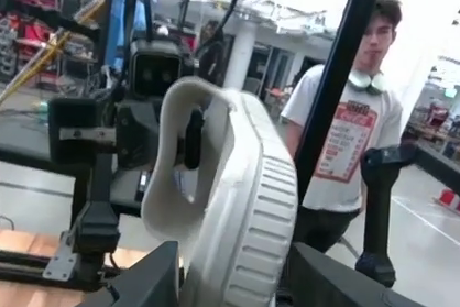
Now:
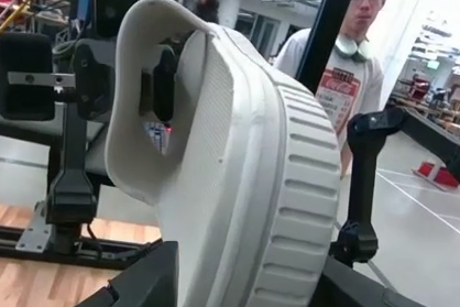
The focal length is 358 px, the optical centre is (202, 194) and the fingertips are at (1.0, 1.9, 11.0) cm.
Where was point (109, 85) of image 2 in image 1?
[147, 142]
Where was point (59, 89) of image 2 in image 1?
[101, 142]
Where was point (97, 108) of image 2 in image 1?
[135, 160]
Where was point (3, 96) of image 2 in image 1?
[55, 149]
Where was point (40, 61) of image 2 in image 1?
[86, 118]
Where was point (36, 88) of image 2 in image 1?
[83, 142]
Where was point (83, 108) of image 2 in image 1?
[122, 159]
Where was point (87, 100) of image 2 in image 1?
[126, 153]
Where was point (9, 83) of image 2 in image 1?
[60, 138]
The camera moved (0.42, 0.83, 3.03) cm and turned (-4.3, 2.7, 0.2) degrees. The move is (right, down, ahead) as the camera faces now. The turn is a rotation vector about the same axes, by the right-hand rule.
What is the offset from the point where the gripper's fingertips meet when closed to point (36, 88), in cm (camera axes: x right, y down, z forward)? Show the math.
Match in image 1: (83, 142)
Lens distortion: small, but the parallax is too slight for a reliable depth
Depth ≈ 27.1 cm
Right of the camera = (x − centre x) × depth / focal length = (36 − 202) × 27.1 / 358 = -12.6 cm
Down from the camera = (y − centre y) × depth / focal length = (88 − 194) × 27.1 / 358 = -8.0 cm
From the fingertips = (right, down, depth) − fingertips = (-12.6, -8.0, 27.1) − (1.0, 1.9, 11.0) = (-13.6, -9.9, 16.1) cm
Between the fingers? no
